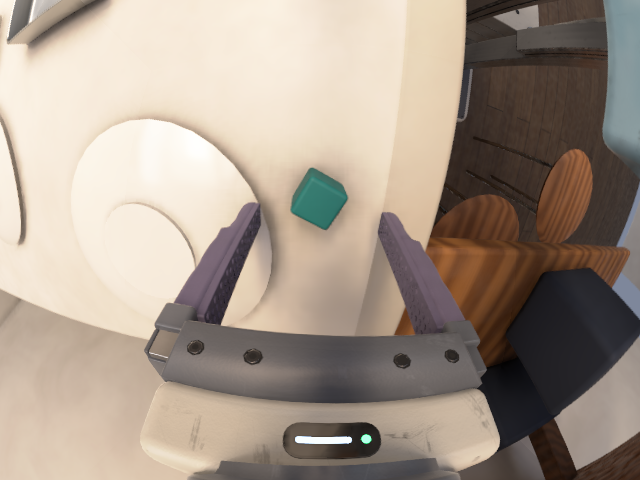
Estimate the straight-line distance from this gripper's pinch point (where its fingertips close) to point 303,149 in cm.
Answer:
5.2

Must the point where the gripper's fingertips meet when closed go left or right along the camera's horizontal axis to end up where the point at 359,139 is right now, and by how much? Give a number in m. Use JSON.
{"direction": "right", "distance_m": 0.028}

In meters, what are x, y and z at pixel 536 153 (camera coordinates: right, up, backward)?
(1.434, 0.573, -1.145)

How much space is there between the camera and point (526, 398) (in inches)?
11.89

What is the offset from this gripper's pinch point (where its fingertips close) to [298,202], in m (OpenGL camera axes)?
(-0.015, 0.010, 0.005)

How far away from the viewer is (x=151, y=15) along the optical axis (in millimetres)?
103

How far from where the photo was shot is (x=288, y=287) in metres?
0.237

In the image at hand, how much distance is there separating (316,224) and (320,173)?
37mm

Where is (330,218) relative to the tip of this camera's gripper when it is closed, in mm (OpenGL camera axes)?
(7, 0, -1)

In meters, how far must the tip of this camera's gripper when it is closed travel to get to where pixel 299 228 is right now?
0.042

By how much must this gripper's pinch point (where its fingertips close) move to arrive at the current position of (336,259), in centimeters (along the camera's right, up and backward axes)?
(1.4, -3.2, -5.5)

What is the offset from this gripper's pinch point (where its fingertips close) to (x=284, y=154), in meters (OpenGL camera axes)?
(-0.026, 0.048, -0.006)

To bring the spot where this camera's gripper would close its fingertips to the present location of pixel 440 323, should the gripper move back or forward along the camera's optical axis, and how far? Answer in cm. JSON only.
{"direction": "back", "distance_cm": 8.7}

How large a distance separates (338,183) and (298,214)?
1.53 inches

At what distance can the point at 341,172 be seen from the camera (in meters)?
0.183

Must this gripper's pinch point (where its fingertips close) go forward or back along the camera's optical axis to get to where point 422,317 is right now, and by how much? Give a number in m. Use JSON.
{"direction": "back", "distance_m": 0.077}

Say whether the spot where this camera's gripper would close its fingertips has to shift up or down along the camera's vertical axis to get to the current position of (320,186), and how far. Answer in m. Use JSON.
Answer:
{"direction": "up", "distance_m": 0.019}

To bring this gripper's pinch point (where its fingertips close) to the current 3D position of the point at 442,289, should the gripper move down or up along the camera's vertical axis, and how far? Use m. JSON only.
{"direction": "down", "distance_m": 0.036}

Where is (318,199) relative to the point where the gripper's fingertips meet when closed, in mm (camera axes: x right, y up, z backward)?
(-1, 12, 6)

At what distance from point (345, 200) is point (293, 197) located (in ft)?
0.130
